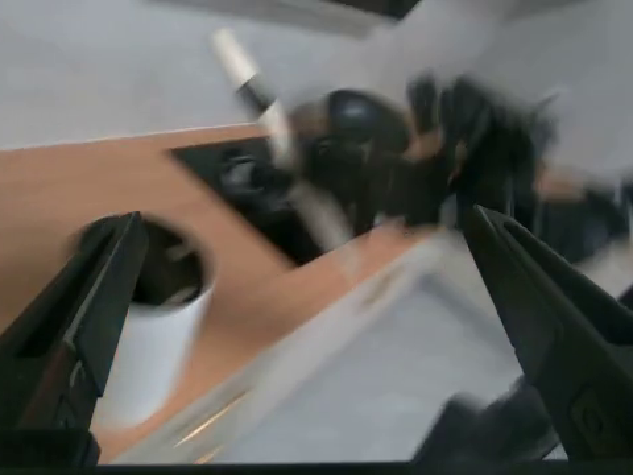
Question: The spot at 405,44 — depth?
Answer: The depth is 67.2 inches.

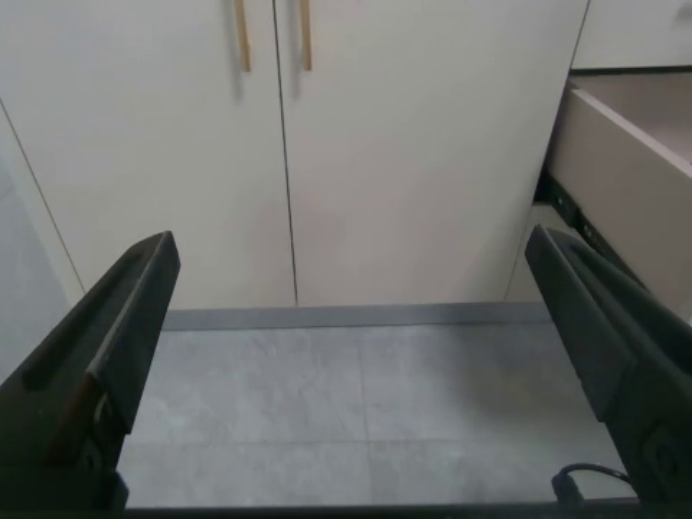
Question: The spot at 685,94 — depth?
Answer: The depth is 28.9 inches.

